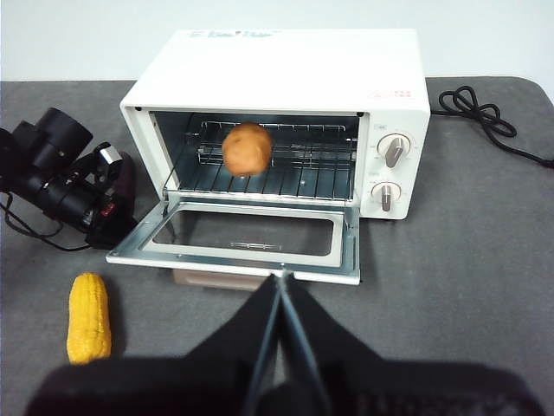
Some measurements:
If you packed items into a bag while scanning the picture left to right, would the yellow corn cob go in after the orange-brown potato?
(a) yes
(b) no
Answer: b
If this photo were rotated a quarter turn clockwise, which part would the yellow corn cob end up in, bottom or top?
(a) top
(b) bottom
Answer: a
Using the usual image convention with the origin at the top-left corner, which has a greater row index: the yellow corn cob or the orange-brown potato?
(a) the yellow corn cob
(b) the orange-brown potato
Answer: a
